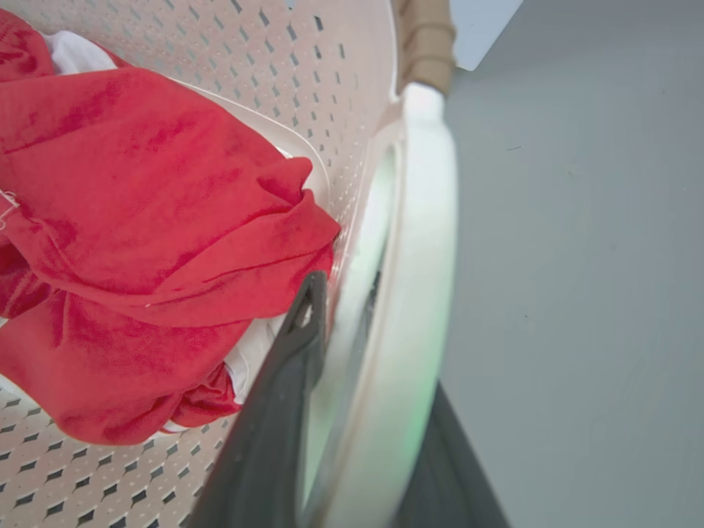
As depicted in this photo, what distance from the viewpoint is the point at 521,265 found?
0.43 meters

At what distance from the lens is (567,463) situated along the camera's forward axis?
40.3 cm

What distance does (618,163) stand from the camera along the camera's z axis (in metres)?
0.45

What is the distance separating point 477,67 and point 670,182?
278mm

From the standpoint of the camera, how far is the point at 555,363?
0.42m

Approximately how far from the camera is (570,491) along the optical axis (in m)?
0.40

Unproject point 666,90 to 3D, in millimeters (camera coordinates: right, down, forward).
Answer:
(404, -222, 459)

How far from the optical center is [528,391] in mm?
411

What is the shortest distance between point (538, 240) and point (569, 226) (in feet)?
0.14

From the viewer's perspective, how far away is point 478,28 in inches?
14.50

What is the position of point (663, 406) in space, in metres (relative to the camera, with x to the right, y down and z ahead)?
(0.355, 0.163, 0.415)

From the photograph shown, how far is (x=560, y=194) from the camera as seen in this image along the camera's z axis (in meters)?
0.44

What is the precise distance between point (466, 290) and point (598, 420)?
206 mm

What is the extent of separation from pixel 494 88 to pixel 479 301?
0.26 m

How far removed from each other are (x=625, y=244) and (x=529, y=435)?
0.828 feet

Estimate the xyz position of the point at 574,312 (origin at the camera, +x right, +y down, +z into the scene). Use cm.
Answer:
(25.6, 5.5, 42.4)

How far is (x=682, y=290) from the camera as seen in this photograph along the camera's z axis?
17.05 inches

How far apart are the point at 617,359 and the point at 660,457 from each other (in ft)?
0.39
